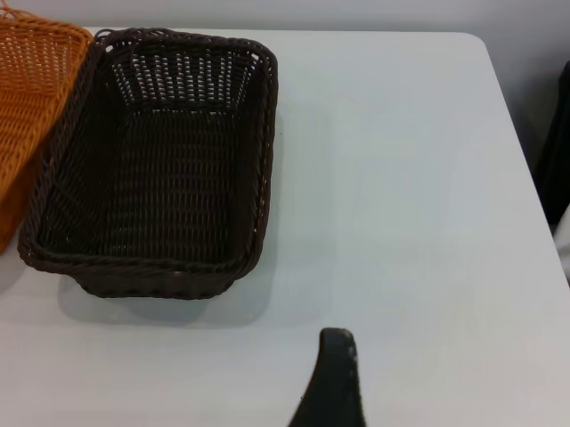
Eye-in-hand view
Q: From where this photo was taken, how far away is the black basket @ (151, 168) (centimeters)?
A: around 61.2 cm
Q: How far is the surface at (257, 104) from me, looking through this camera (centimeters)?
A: around 57.6 cm
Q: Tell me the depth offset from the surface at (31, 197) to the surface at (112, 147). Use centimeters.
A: around 14.7 cm
